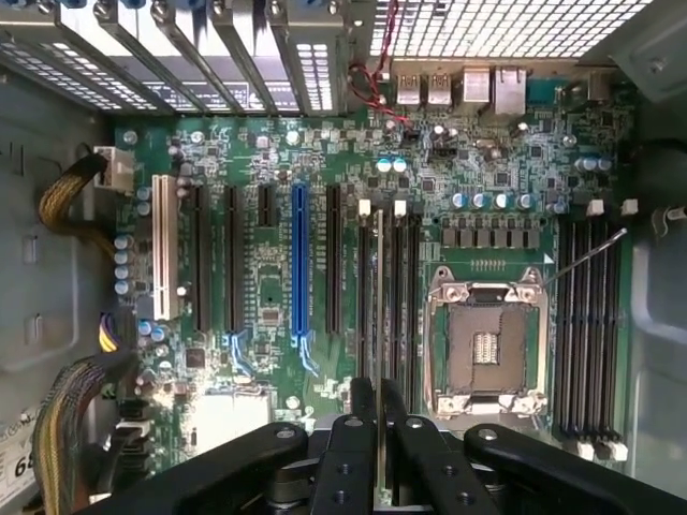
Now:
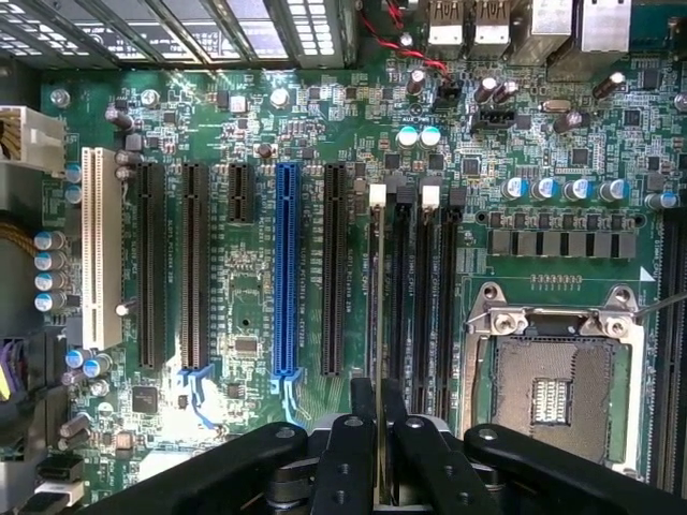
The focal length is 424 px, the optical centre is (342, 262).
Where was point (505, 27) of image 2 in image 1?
[448, 92]
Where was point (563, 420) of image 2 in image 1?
[494, 361]
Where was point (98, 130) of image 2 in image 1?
[158, 161]
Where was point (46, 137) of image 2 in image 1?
[125, 168]
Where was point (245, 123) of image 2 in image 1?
[267, 156]
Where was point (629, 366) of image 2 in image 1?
[538, 322]
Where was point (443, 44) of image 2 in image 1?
[407, 103]
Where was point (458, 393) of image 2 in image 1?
[423, 344]
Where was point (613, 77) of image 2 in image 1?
[520, 126]
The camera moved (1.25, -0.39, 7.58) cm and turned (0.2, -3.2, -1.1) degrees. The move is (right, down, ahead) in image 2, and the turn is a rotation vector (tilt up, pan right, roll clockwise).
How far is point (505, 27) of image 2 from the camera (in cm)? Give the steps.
Same point in image 1: (448, 92)
Lens distortion: small
Without the rotation = (448, 92) rotated by (-0.2, 3.2, 1.1) degrees = (477, 93)
Parallax in y = 93 - 27 = 66 px
Pixels from centre = 93 - 262 = -169 px
Depth = (focal length * move down - pixels from centre * move ahead) / parallax = (424 * (-0.39) - (-169) * 7.58) / 66 = (-165.36 - (-1281.02)) / 66 = 1115.66 / 66 = 16.9 cm
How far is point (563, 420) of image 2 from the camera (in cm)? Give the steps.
Same point in image 1: (494, 361)
Lens distortion: small
Without the rotation = (494, 361) rotated by (-0.2, 3.2, 1.1) degrees = (519, 368)
Parallax in y = 368 - 420 = -52 px
Pixels from centre = 368 - 262 = 106 px
Depth = (focal length * move down - pixels from centre * move ahead) / parallax = (424 * (-0.39) - 106 * 7.58) / (-52) = (-165.36 - 803.48) / (-52) = -968.84 / (-52) = 18.6 cm
